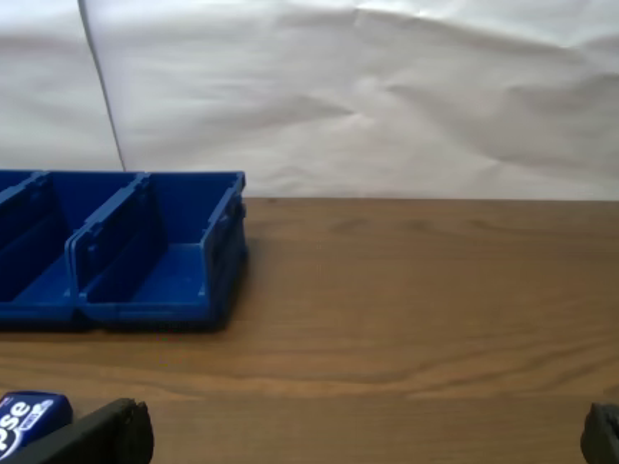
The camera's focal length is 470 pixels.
> what correction lines the end effector up with the blue pack? horizontal and vertical
left 0.199 meters and down 0.129 meters
> Find the distance between the blue pack and the camera.
0.267 meters
